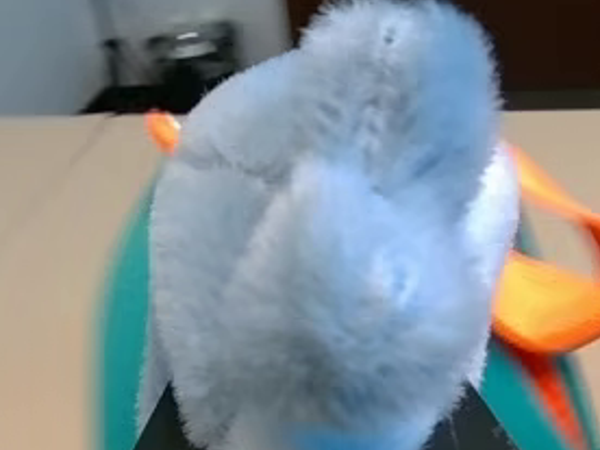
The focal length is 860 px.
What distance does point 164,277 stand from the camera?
95mm

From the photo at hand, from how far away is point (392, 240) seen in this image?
0.078 meters

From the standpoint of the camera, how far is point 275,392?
83 millimetres

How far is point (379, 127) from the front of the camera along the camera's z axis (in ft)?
0.263

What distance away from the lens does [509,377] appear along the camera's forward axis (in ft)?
0.704

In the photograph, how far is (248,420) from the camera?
0.283 feet

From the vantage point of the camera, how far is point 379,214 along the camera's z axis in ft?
0.259

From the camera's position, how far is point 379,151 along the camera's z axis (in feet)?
0.263

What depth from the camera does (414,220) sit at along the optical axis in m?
0.080
